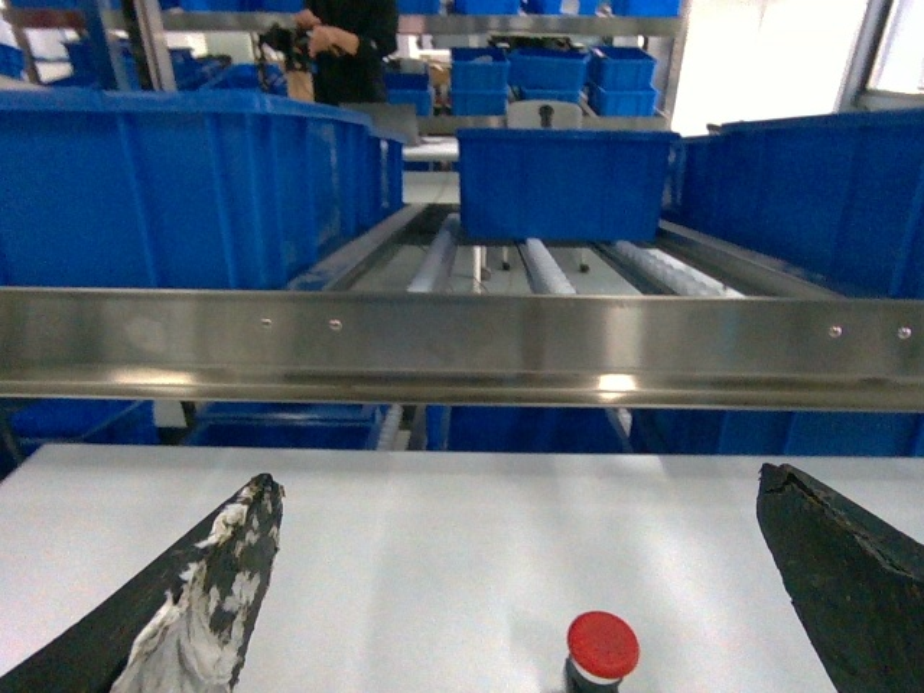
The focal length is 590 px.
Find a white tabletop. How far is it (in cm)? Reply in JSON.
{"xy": [432, 549], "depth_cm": 46.0}
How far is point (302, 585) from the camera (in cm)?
42.6
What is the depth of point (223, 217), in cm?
45.5
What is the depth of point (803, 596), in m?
0.09
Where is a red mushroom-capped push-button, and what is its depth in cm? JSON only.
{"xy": [601, 644], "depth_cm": 30.9}
